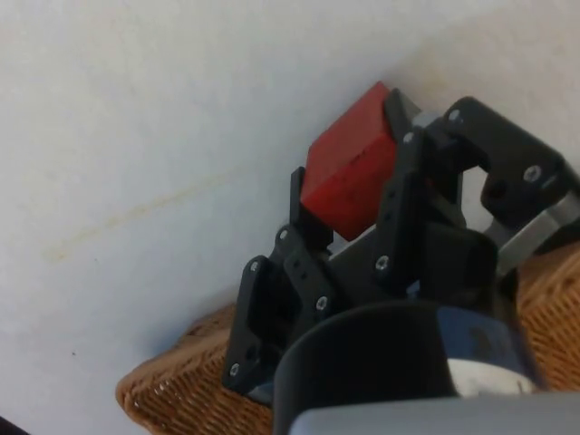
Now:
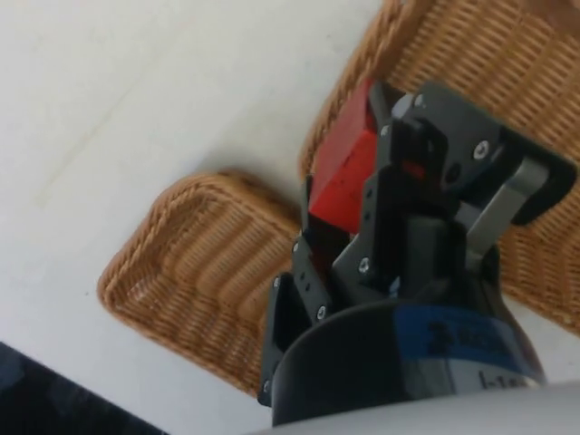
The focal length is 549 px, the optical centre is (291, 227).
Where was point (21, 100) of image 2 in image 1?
[72, 145]
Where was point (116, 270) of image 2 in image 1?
[155, 375]
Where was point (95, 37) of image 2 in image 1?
[212, 106]
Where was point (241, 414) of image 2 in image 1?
out of view
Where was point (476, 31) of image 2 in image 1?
out of view
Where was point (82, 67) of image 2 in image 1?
[177, 132]
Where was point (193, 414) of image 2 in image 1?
out of view
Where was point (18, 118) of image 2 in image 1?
[59, 163]
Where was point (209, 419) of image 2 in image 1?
out of view
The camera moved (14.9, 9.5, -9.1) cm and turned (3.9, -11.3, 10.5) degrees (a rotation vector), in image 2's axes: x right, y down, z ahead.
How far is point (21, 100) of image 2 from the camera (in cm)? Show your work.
Match in image 1: (72, 145)
Lens distortion: small
Corrected for the turn = (72, 145) rotated by (-3.9, 11.3, -10.5) degrees = (183, 215)
Disparity in x = 183 - 21 = 162 px
Pixels from centre = 183 - 291 = -108 px
Depth = (focal length · move right - pixels from centre · move ahead) / disparity = (549 · 14.9 - (-108) · (-9.1)) / 162 = (8180.1 - 982.8) / 162 = 7197.3 / 162 = 44.4 cm
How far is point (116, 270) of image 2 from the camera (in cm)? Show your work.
Match in image 1: (155, 375)
Lens distortion: small
Corrected for the turn = (155, 375) rotated by (-3.9, 11.3, -10.5) degrees = (296, 424)
Disparity in x = 296 - 116 = 180 px
Pixels from centre = 296 - 291 = 5 px
Depth = (focal length · move right - pixels from centre · move ahead) / disparity = (549 · 14.9 - 5 · (-9.1)) / 180 = (8180.1 - (-45.5)) / 180 = 8225.6 / 180 = 45.7 cm
